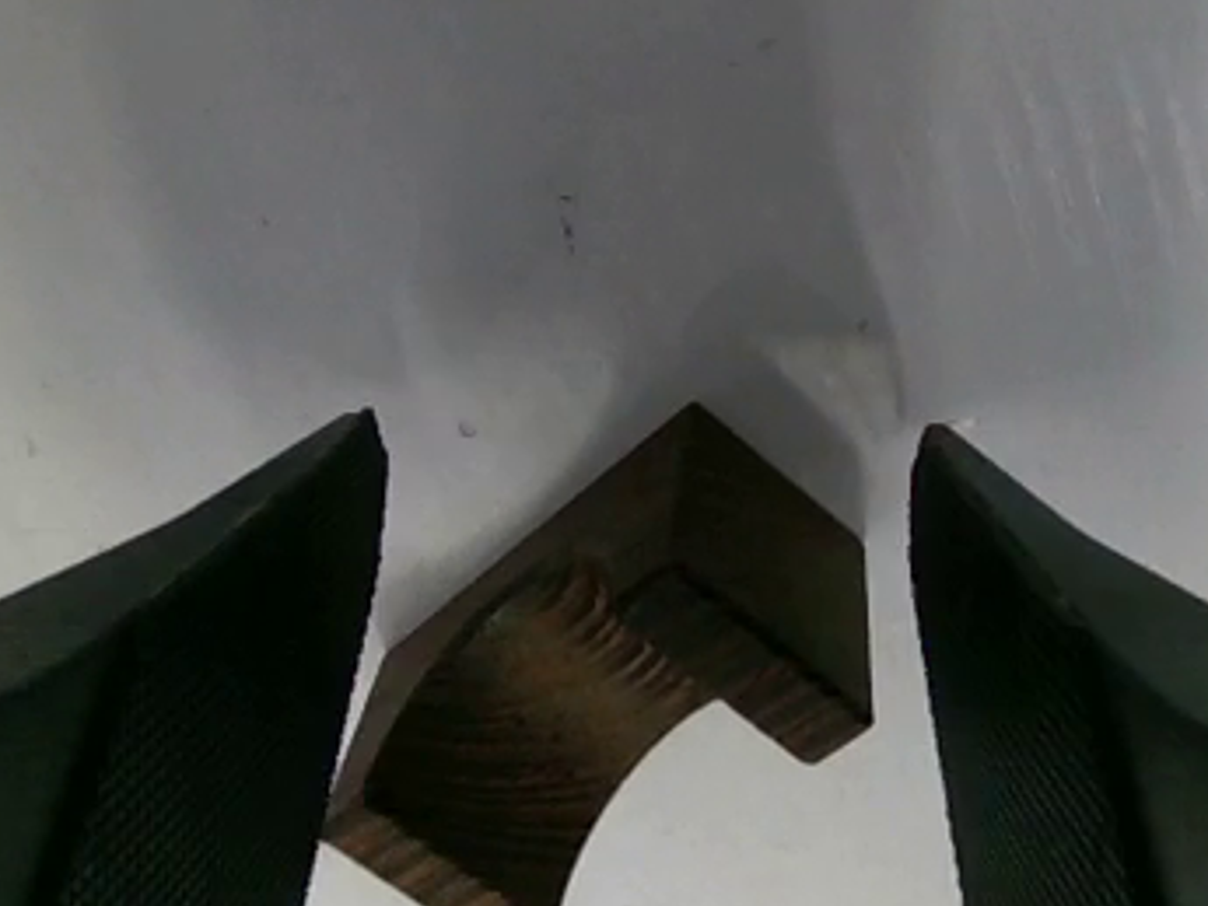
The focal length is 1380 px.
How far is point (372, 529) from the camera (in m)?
0.147
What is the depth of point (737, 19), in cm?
13.6
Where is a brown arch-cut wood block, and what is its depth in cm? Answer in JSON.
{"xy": [688, 582], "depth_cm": 12.9}
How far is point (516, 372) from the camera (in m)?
0.158
